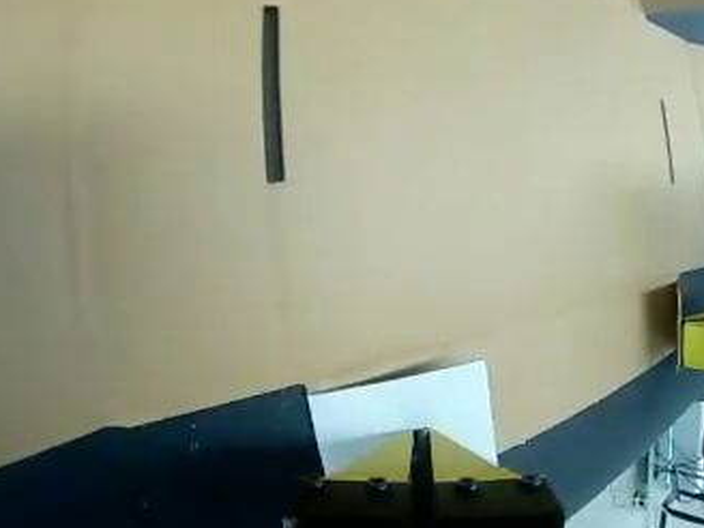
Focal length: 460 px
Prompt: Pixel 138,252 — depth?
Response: 3.5 inches.

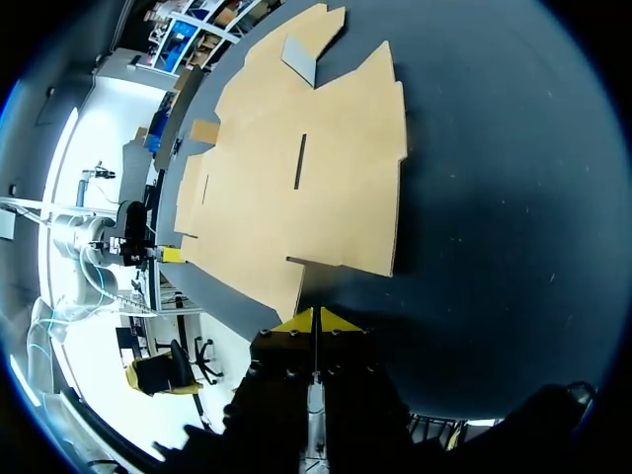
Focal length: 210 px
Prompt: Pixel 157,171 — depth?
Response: 49.0 inches.

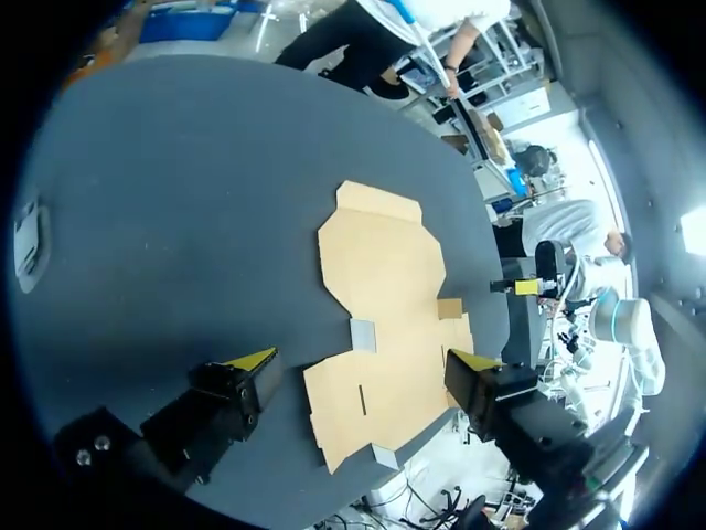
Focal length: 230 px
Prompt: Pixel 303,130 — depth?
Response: 11.0 inches.

